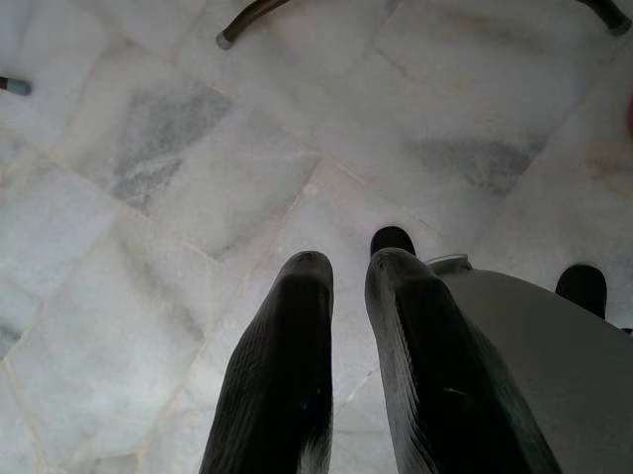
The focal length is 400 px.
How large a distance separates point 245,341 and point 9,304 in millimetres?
874

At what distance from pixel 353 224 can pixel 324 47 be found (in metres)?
0.30

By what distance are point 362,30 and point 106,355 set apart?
0.72 m

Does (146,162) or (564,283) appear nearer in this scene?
(564,283)

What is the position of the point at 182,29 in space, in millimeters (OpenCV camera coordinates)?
(-245, -371, 706)

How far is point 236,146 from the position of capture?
68.9cm

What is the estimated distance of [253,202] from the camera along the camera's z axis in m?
0.68

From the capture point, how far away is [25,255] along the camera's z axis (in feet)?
2.41

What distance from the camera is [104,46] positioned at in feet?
2.38

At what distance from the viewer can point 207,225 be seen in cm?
69.4

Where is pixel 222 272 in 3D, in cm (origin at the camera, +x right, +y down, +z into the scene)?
(-16.9, 5.8, 69.0)

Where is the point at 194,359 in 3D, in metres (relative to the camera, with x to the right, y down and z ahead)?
(-0.219, 0.212, 0.698)

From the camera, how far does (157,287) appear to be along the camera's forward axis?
0.70 metres

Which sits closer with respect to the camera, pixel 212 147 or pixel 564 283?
pixel 564 283

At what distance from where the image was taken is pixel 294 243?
0.68 meters

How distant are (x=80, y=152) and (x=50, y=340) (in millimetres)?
347

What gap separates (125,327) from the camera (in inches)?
28.04

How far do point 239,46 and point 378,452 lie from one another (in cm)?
72.5

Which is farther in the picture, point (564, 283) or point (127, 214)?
point (127, 214)

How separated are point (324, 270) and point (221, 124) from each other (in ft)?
2.15

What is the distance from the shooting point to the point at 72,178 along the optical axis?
725mm
